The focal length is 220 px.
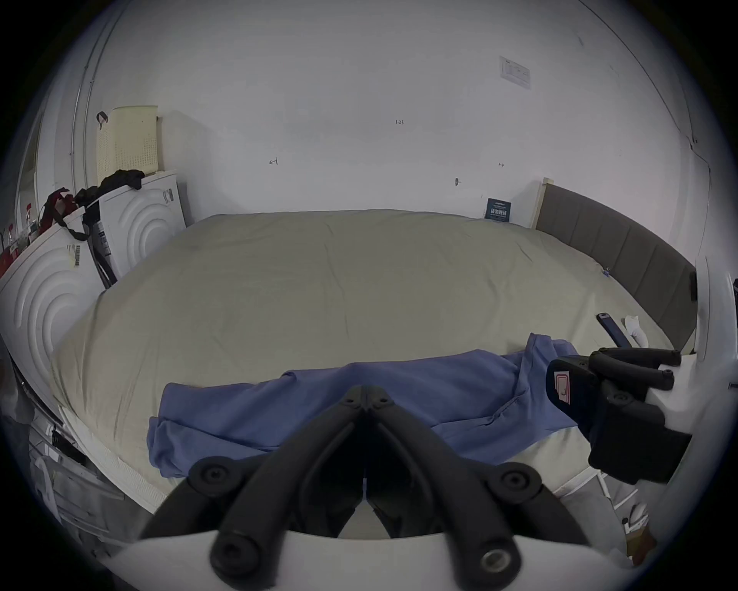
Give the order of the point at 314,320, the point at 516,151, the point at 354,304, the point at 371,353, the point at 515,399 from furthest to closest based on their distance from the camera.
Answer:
the point at 516,151 → the point at 354,304 → the point at 314,320 → the point at 371,353 → the point at 515,399

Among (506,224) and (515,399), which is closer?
(515,399)

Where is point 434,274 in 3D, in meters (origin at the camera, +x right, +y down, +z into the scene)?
(0.154, -0.051, 0.498)

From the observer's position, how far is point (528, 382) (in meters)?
0.225

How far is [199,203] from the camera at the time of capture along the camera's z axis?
99.3cm

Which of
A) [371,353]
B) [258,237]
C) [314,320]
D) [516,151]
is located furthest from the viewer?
[516,151]

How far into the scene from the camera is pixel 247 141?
2.748ft

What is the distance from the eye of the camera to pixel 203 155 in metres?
0.832

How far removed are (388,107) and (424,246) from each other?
0.789 m

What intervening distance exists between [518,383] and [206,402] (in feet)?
1.285

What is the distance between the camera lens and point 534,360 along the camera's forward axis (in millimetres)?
240

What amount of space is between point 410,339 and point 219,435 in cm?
29.1

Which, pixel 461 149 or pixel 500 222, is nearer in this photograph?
pixel 461 149

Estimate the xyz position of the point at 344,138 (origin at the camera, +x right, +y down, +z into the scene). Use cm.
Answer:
(-12.4, -77.7, 88.6)

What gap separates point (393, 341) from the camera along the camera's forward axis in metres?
0.328

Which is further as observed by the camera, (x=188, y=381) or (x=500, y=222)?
(x=500, y=222)

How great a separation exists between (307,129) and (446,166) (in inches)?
29.09

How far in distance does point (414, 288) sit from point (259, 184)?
3.459ft

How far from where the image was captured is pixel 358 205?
1.093 meters

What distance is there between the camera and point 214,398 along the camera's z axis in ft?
0.640

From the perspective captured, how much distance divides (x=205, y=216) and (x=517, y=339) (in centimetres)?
158.0

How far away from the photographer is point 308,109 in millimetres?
782

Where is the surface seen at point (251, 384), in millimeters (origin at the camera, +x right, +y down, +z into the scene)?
(-142, 107, 225)
